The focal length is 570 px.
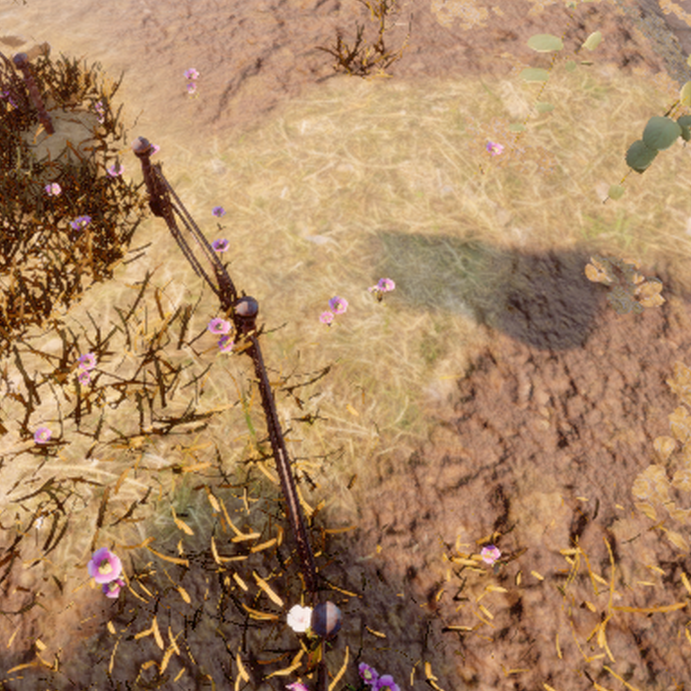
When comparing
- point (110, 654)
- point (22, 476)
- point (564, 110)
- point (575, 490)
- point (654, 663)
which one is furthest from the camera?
point (564, 110)

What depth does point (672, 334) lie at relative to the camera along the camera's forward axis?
226 inches

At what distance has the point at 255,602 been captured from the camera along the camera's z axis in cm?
384

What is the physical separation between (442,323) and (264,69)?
13.2ft

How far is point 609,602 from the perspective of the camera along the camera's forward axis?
14.2 ft

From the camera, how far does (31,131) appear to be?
19.6ft

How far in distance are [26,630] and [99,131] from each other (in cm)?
515

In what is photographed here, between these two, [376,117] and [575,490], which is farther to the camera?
[376,117]

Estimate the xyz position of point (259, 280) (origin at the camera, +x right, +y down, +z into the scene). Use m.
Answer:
(-0.79, -0.58, 4.99)

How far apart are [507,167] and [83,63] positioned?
5.31 m

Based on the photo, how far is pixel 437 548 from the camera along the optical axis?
451 cm

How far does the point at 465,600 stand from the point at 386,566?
1.83ft

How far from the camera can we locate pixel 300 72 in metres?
6.83

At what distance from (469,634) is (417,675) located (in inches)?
18.0

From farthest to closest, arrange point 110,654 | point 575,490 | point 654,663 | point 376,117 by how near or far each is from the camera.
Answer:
point 376,117
point 575,490
point 654,663
point 110,654

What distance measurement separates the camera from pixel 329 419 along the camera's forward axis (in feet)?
13.8

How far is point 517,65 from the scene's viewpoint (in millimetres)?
7163

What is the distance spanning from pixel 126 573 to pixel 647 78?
25.8ft

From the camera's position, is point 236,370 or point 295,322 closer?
point 236,370

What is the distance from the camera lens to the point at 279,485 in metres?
4.18

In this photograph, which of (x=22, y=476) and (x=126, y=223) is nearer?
(x=22, y=476)

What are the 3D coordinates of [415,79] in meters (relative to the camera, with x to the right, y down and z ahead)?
(0.79, -3.18, 6.87)

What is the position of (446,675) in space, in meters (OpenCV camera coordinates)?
(0.62, 2.18, 4.13)
